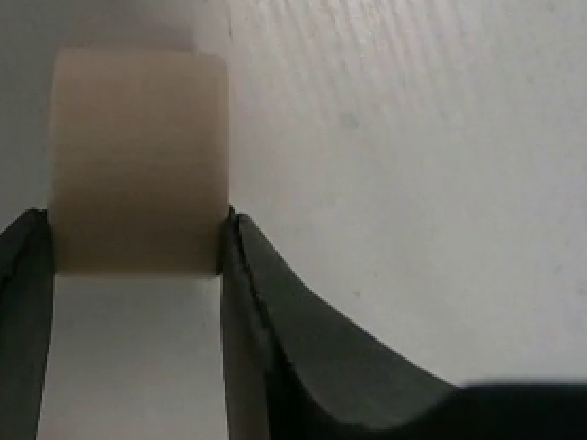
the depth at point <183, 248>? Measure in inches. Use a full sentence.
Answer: Point <183, 248> lies at roughly 5.5 inches from the camera.
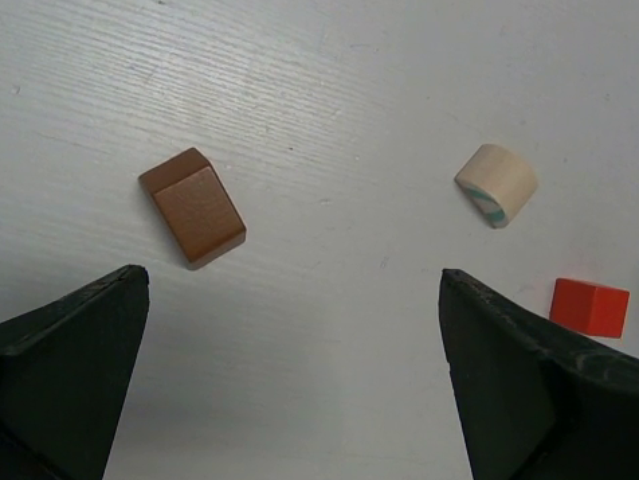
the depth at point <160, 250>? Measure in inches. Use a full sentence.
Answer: Point <160, 250> lies at roughly 9.9 inches from the camera.
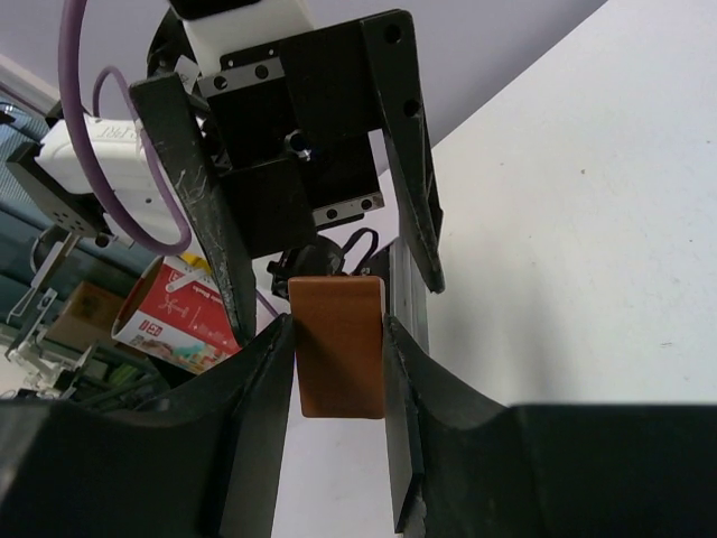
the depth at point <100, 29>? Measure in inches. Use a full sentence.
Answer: Point <100, 29> lies at roughly 24.7 inches from the camera.
